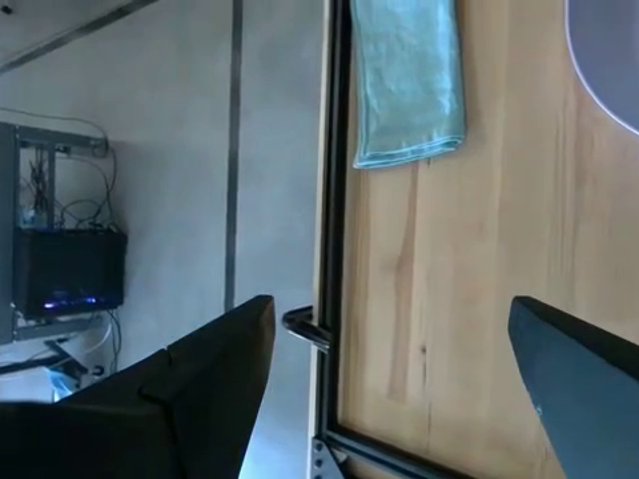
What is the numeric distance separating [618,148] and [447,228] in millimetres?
166

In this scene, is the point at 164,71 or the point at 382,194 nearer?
the point at 382,194

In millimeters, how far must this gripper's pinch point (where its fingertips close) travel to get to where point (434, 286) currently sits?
353

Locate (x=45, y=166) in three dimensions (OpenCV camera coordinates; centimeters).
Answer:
(-178.2, -47.5, 300.2)

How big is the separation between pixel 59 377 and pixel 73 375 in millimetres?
95

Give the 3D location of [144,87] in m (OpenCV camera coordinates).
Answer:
(-1.037, -0.911, 2.687)

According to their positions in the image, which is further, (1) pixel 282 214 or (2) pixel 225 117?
(2) pixel 225 117

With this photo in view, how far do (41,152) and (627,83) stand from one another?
3.37 meters

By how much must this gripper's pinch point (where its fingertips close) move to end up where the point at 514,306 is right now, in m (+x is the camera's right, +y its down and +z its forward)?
(0.026, -0.004, -0.007)

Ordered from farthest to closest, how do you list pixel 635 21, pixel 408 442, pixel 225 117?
pixel 225 117
pixel 408 442
pixel 635 21

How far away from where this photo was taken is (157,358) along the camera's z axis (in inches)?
2.90

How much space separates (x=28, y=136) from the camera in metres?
2.78

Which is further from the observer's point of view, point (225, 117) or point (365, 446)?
point (225, 117)

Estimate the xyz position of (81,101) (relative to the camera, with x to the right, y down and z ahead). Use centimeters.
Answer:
(-168.9, -98.6, 325.7)

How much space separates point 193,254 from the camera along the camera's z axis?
2.41 m

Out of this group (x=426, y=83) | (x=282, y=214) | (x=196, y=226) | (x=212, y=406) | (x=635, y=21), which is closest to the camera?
(x=212, y=406)

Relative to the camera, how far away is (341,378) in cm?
53.9

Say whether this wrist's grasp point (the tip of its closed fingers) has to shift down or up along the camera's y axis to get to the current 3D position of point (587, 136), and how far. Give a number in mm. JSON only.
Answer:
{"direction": "up", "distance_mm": 107}

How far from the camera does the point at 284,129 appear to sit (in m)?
1.90

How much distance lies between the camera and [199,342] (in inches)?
3.11

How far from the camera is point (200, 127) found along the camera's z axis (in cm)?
232.4

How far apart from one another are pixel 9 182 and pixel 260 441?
6.631 feet

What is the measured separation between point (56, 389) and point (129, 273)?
3.939 feet

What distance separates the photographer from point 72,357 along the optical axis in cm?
338.5

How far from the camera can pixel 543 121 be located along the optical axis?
0.36 m

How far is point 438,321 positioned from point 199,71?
87.73 inches

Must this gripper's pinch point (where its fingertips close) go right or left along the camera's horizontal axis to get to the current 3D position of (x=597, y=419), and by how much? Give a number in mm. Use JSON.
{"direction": "right", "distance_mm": 27}
